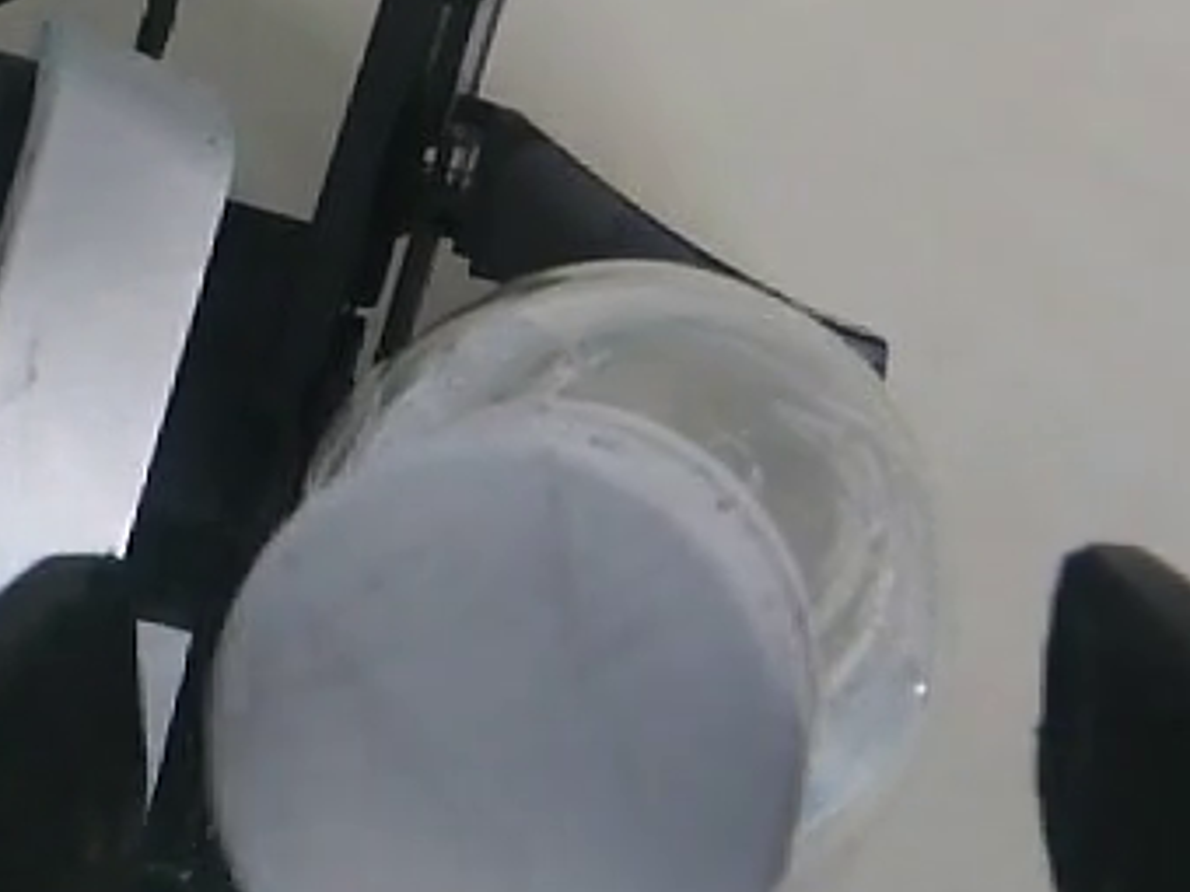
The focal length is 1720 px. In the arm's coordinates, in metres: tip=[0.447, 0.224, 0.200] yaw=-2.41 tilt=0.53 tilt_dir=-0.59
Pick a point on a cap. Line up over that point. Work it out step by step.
Cap: pixel (516, 729)
Where the gripper would land: (601, 682)
Gap right in the picture ≈ -0.003 m
Gap up in the picture ≈ -0.001 m
Picture right, in the arm's axes = (cos(yaw), sin(yaw)) = (cos(-2.41), sin(-2.41)) = (-0.744, -0.668)
Picture up, in the arm's axes = (-sin(yaw), cos(yaw)) = (0.668, -0.744)
Move = gap right × picture right + gap up × picture up = -0.003 × (-0.744, -0.668) + (-0.001) × (0.668, -0.744) = (0.002, 0.003) m
Target = tip + move = (0.447, 0.224) + (0.002, 0.003) = (0.449, 0.227) m
Distance to move = √(0.002² + 0.003²) = 0.004 m
Lined up before moving (within 0.02 m)? 0.004 < 0.02, so yes
